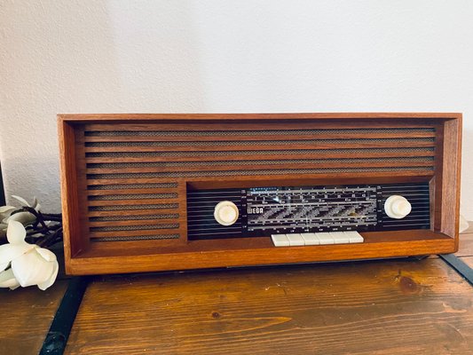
[request] wondering how long the illuminated dial scale at (x=306, y=209) is
[reply] about 35.1 cm
[request] Give the true size of the piano key button row at (x=317, y=239) along its longest axis.
[reply] about 12.7 cm
[request] How wide does the hand have to open to take the flower petal at (x=32, y=269)?
[reply] about 5.3 cm
[request] Figure out the length of the vintage tube radio at (x=257, y=188).
[reply] about 55.8 cm
